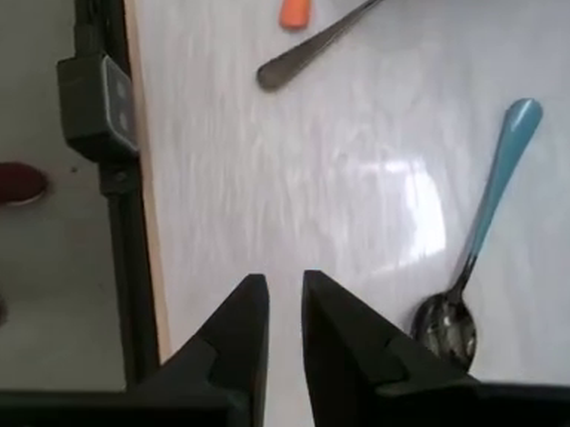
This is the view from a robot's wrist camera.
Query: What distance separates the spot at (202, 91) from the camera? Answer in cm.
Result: 29.1
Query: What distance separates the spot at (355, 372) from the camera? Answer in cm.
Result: 7.2
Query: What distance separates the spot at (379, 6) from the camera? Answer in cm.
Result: 30.2
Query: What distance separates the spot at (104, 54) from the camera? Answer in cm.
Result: 23.5
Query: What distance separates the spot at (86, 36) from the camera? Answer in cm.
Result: 24.8
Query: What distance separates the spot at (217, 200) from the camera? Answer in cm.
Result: 28.1
